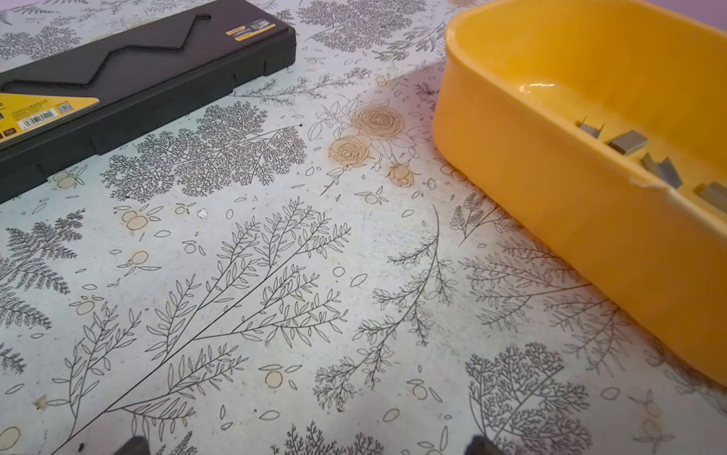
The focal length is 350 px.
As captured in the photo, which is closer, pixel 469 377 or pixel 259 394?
pixel 259 394

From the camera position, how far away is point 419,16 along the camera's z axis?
0.395m

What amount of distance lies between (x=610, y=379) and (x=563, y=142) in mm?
103

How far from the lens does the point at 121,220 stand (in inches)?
7.30

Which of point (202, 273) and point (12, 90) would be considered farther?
point (12, 90)

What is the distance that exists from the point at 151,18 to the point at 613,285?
0.420 meters

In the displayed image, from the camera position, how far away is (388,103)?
0.290m

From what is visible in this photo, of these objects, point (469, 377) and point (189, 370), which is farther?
point (469, 377)

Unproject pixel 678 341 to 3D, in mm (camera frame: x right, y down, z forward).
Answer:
(139, 48, 178)

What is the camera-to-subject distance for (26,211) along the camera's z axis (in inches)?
7.05

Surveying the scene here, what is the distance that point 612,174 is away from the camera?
164 mm

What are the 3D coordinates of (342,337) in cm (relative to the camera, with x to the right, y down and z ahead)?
(-1.1, 5.0, 16.5)

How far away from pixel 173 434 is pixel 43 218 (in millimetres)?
146

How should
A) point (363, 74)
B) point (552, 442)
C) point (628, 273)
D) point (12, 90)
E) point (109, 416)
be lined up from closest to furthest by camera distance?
point (109, 416)
point (552, 442)
point (628, 273)
point (12, 90)
point (363, 74)

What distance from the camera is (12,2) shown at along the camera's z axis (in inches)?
13.33

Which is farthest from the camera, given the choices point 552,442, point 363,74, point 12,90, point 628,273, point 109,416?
point 363,74

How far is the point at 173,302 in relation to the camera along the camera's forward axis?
16.1 centimetres

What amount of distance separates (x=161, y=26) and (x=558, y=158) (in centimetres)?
29.4

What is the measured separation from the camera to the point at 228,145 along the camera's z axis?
0.236 meters

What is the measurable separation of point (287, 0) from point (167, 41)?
0.569 feet

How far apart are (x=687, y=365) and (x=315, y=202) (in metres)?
0.198

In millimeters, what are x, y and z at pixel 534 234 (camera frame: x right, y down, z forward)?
(95, 5, 217)

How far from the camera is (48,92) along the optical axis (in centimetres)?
20.5
